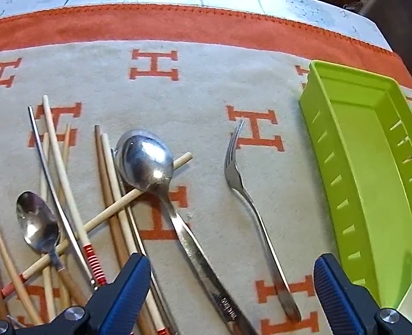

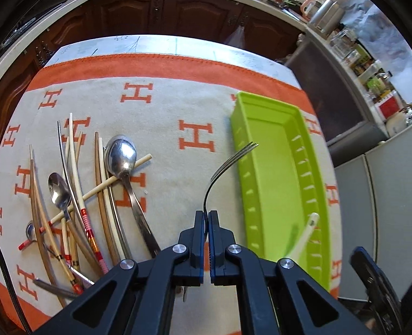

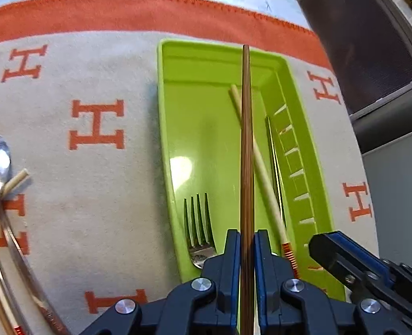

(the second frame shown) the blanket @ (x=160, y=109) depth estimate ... 8.5 in.
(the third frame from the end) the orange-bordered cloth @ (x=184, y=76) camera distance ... 10.0 in.
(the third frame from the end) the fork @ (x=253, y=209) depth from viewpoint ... 8.1 in.
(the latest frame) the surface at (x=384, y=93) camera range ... 18.2 in.
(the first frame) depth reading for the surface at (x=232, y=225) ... 7.8 in.
